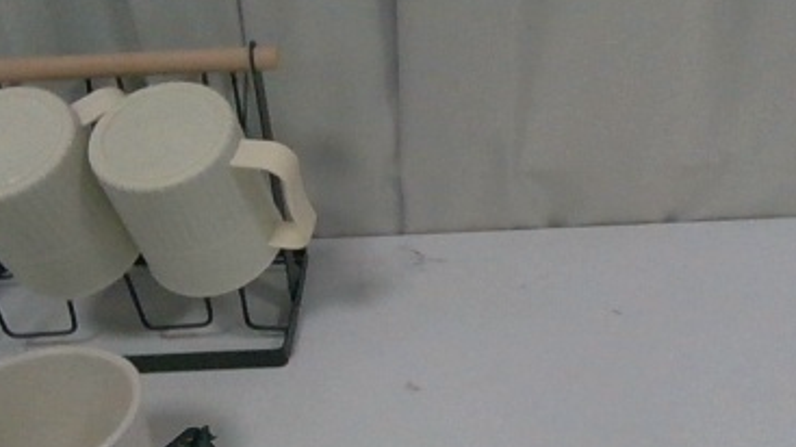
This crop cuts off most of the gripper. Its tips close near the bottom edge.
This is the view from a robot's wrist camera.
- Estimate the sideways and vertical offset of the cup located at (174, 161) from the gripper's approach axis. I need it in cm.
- The alignment correction needed for the cup located at (174, 161) in the gripper's own frame is 15.0 cm to the left and 10.9 cm down.
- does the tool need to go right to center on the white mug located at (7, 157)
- Nope.
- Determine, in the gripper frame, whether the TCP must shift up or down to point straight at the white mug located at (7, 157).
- In the gripper frame, the vertical direction toward the white mug located at (7, 157) is down.
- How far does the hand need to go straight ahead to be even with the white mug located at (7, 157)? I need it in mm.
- Roughly 307 mm.
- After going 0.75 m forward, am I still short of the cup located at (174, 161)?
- Nope.
